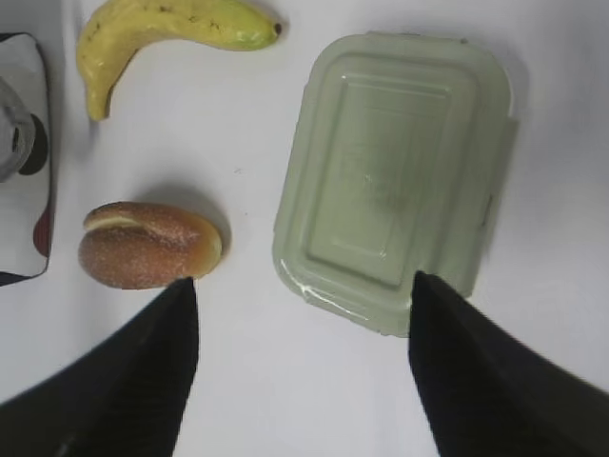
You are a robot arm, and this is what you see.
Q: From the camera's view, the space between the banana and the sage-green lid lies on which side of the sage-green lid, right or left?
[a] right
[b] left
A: b
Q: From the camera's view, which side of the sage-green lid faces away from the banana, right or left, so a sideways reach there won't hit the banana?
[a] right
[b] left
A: a
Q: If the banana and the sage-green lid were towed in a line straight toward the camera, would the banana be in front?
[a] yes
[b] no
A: b
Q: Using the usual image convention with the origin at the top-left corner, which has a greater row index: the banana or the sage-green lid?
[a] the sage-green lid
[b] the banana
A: a
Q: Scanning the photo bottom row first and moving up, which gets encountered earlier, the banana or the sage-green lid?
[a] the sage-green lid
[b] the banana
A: a
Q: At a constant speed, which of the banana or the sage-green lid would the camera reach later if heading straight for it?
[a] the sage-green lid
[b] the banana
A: b
